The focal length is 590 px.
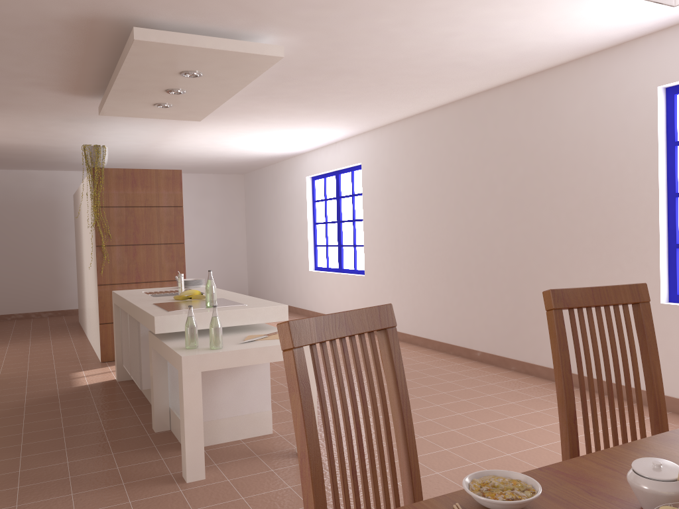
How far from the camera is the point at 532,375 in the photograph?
495 centimetres

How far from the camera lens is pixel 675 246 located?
3.90 m

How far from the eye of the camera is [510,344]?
17.0 feet

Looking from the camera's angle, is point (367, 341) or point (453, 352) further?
point (367, 341)

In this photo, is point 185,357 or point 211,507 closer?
point 211,507

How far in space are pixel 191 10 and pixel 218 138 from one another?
4.22m

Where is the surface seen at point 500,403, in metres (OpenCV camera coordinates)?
(1.14, 1.06, 4.17)

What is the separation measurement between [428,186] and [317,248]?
3198 millimetres

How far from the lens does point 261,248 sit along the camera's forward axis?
1086cm

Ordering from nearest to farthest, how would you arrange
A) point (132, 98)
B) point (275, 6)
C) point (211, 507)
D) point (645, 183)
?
point (211, 507) < point (275, 6) < point (645, 183) < point (132, 98)

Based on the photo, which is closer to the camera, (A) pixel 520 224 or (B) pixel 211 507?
(B) pixel 211 507

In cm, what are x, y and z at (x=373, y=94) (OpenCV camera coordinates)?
(31, -145, 532)

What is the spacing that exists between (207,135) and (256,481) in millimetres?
5058

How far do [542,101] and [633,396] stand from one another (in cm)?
236

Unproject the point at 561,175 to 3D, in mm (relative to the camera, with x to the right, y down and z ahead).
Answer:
(1740, -615, 4601)

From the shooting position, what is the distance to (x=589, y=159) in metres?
4.37

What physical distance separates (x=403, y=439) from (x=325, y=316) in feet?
1.17

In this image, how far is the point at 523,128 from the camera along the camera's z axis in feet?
16.2

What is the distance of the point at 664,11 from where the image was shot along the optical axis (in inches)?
138

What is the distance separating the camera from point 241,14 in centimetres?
334

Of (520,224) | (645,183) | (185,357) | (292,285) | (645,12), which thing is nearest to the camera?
(185,357)

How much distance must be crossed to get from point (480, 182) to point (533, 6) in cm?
224

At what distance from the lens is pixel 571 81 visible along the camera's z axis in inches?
176
